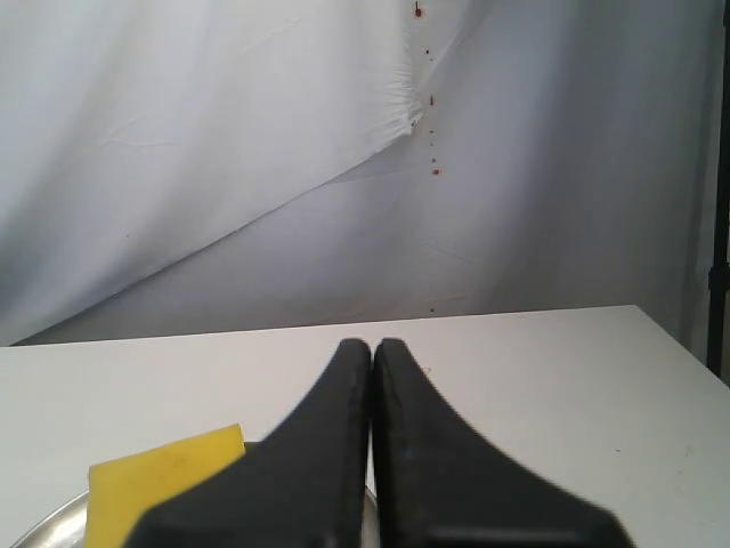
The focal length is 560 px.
Query: What distance separates the sponge located at x=159, y=486 from the camera?
a) 775 mm
b) 83 mm
c) 368 mm
d) 175 mm
Result: c
Query: Need depth of the spot at x=288, y=498 from the camera.
a) 38 mm
b) 59 mm
Result: b
Query: Please give distance of the spot at x=403, y=153 from the sponge located at x=159, y=486.
a) 1198 mm
b) 572 mm
Result: b
